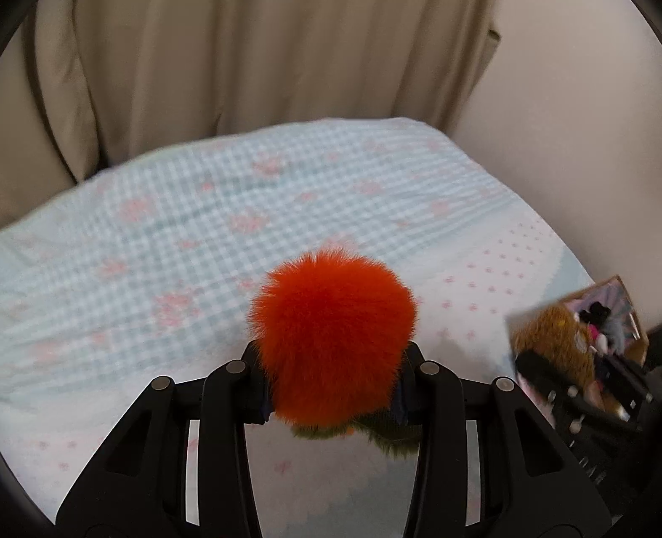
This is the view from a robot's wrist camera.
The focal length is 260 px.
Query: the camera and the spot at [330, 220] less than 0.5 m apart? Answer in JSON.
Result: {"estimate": true}
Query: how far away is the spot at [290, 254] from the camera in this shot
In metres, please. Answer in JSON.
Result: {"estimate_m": 0.294}
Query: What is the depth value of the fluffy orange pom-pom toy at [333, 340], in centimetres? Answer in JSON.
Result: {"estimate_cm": 7.7}
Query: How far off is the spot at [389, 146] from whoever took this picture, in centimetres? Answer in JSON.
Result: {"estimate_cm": 45.4}
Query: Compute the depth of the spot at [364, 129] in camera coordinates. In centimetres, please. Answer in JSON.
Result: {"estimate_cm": 44.7}
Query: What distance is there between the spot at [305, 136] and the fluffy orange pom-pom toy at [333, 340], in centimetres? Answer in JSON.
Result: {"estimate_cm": 39.9}
